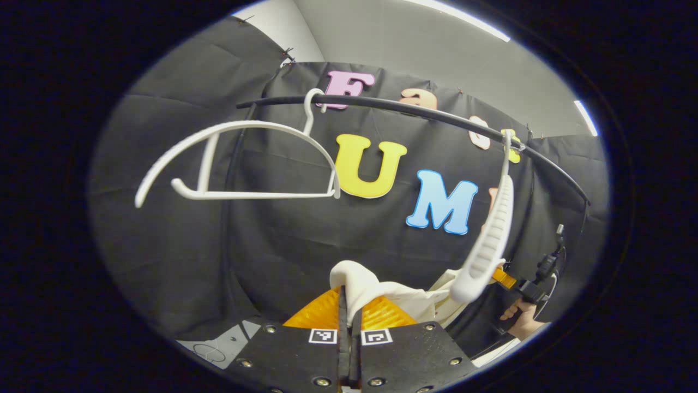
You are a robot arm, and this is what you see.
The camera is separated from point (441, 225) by 76.7 centimetres.
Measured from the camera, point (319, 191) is 78.6 centimetres away.
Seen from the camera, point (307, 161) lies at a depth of 77.9 centimetres.
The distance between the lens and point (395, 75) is 74.7 centimetres.
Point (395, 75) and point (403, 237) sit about 102.8 centimetres from each other.
